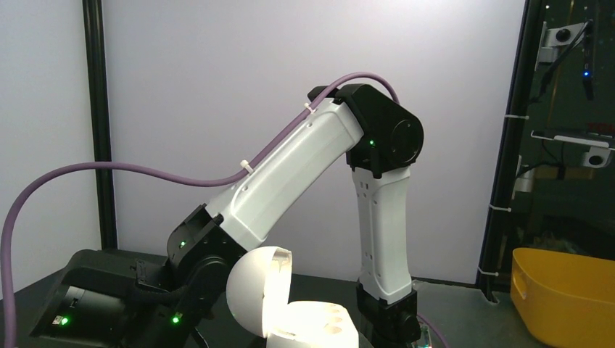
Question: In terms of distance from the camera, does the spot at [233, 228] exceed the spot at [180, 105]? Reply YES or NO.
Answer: NO

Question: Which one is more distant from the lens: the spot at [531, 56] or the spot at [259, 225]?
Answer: The spot at [531, 56]

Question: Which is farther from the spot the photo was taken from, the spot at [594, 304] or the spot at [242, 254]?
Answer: The spot at [594, 304]

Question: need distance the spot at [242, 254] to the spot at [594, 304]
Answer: 594mm

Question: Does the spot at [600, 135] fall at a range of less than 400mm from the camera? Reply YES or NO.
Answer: NO

